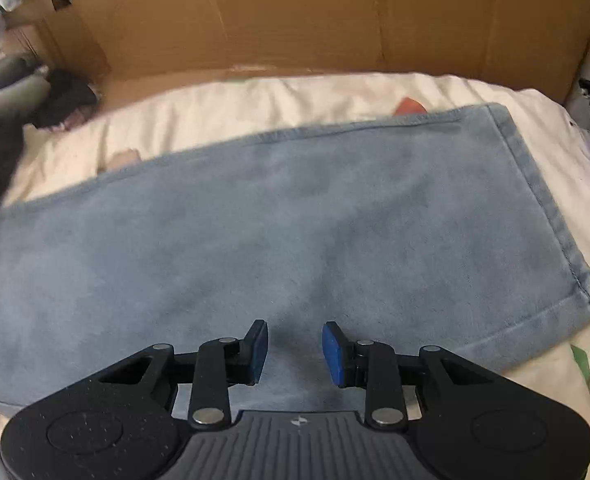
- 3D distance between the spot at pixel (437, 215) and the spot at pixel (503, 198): 2.2 inches
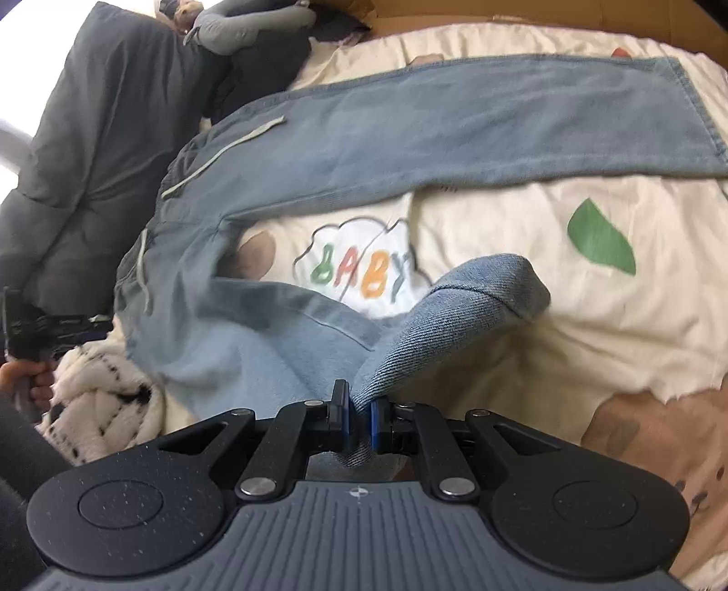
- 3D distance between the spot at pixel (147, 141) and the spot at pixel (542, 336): 28.9 inches
